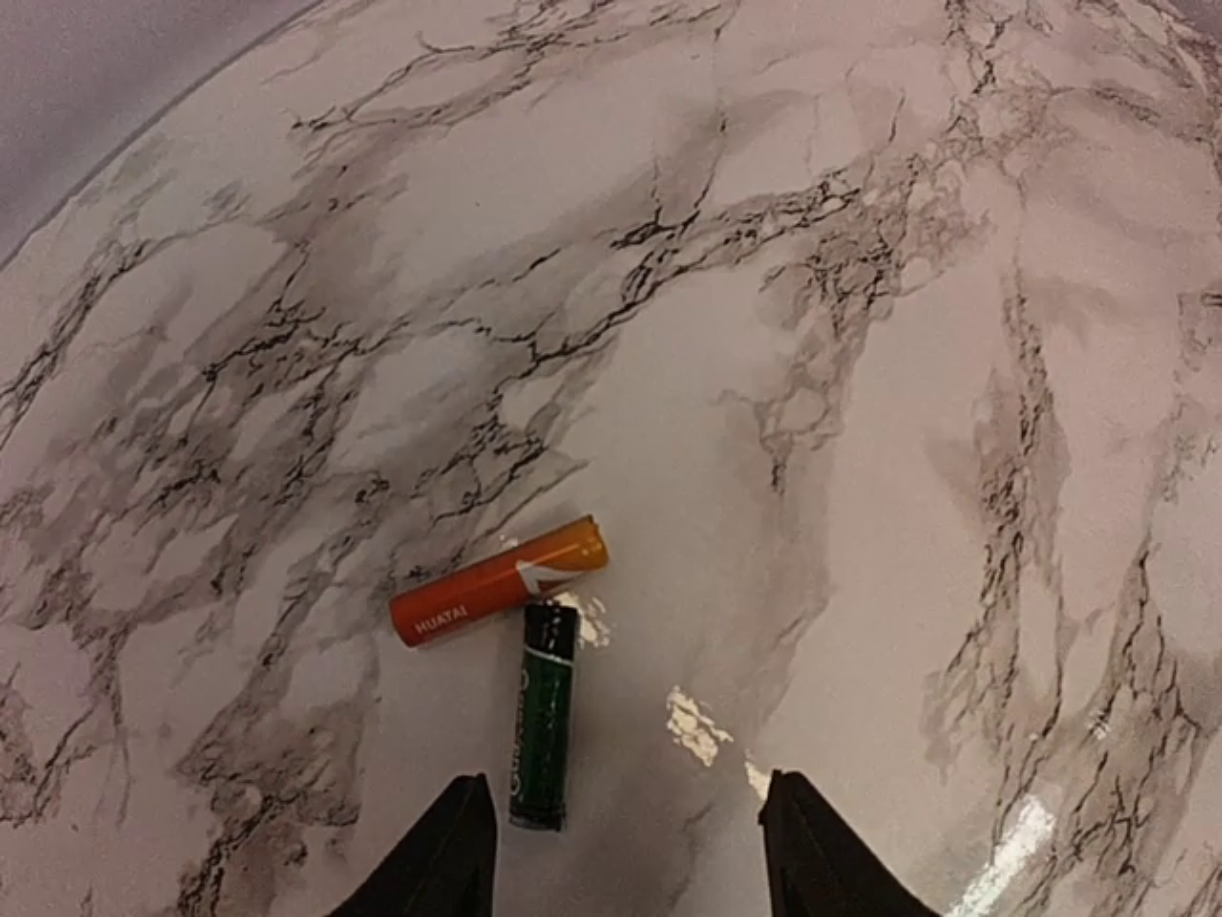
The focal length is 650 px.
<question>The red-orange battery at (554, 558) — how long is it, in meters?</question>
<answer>Approximately 0.042 m.</answer>
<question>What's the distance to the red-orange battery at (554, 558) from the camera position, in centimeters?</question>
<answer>Depth: 11.8 cm.</answer>
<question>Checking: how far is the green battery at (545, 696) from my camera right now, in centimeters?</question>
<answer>11.1 cm, roughly.</answer>
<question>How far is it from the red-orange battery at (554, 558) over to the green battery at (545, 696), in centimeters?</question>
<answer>~2.5 cm</answer>
